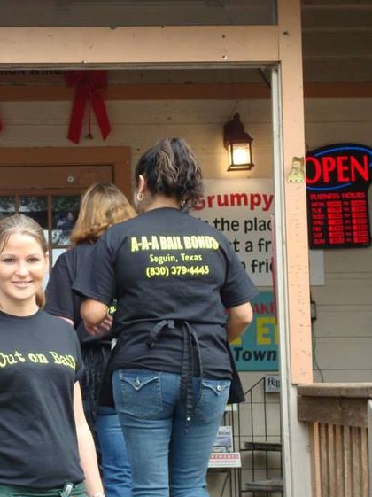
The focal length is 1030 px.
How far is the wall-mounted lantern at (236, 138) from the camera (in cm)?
699.6
